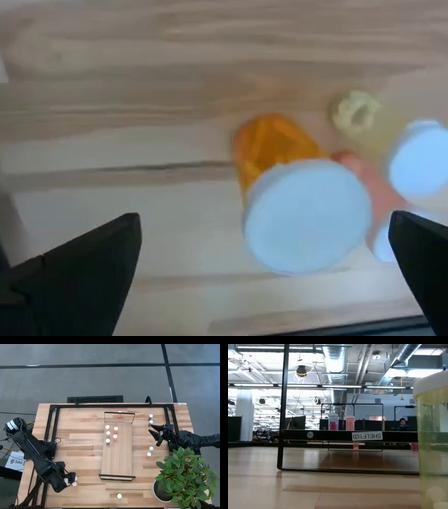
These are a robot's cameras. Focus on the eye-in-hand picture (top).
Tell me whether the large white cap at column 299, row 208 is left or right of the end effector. right
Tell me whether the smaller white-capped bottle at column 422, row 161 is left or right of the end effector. right
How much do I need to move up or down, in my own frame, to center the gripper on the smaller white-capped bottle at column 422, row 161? up: 0.019 m
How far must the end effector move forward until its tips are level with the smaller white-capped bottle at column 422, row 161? 0.012 m
